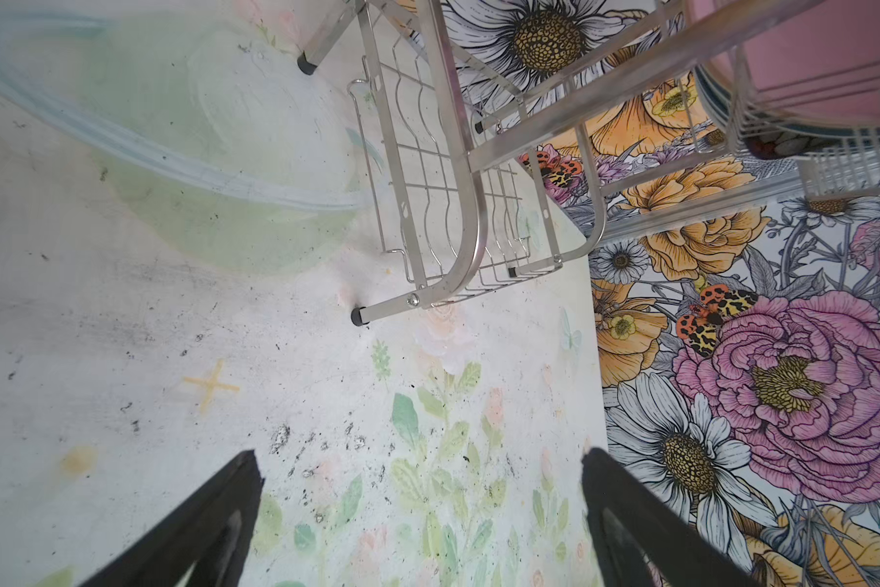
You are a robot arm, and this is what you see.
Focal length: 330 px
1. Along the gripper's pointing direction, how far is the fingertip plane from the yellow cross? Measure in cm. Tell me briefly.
Approximately 10.1 centimeters.
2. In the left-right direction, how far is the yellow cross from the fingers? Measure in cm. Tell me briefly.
From here, 13.5 centimeters left.
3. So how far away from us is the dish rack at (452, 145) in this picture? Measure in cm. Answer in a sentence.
It's about 20.3 centimeters away.
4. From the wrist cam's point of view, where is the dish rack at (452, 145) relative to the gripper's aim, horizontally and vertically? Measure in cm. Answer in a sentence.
You'd go 2.1 centimeters right and 6.7 centimeters up.
